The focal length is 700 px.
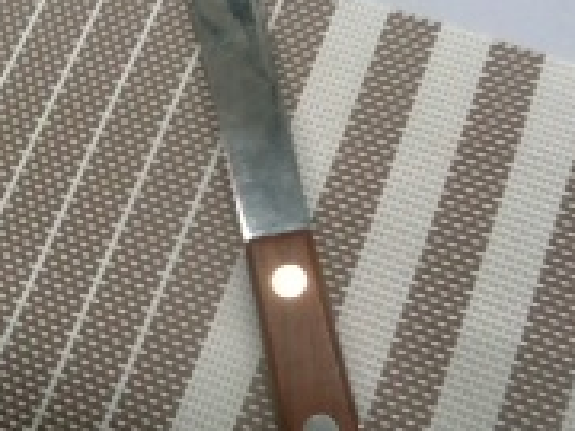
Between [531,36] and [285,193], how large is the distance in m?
0.06

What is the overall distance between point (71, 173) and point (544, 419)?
0.10 metres

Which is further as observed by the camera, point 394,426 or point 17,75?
point 17,75

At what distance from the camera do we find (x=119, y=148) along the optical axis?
0.476 feet

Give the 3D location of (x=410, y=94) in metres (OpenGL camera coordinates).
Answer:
(0.025, 0.025, -0.147)

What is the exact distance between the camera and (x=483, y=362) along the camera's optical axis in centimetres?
13.2

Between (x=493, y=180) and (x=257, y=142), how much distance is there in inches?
1.89

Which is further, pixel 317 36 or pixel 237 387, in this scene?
pixel 317 36

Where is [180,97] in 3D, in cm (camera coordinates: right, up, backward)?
(-2.3, 2.5, -14.8)

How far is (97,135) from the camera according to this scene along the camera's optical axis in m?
0.15

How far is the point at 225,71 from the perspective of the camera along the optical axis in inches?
5.64

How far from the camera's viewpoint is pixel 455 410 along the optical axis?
0.13m

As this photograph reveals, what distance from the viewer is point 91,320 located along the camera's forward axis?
13.5cm

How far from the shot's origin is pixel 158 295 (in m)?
0.14

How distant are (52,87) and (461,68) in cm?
8.7

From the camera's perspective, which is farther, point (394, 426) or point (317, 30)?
point (317, 30)

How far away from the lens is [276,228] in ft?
0.43

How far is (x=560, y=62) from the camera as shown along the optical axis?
14.9 centimetres

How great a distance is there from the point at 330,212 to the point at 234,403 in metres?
0.04

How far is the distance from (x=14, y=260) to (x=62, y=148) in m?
0.03

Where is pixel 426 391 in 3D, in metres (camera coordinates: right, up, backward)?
(0.026, -0.033, -0.130)
